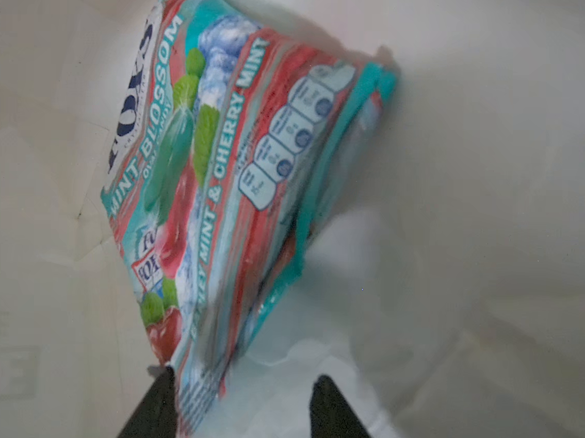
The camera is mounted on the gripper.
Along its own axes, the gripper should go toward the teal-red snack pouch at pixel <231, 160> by 2 mm to the left and 49 mm up.
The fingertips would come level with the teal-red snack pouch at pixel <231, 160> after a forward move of 35 mm.
